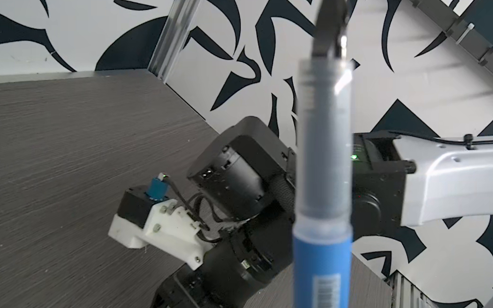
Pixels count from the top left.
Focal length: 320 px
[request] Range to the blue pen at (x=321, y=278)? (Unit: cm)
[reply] about 5.8 cm
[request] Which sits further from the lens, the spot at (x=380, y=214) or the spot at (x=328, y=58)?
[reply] the spot at (x=380, y=214)
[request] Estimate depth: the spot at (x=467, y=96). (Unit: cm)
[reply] about 54.1 cm
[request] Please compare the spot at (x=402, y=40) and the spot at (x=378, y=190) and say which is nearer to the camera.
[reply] the spot at (x=378, y=190)
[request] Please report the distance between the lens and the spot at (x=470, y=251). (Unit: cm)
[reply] about 59.7 cm
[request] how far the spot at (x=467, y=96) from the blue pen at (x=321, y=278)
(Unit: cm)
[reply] about 64.5 cm
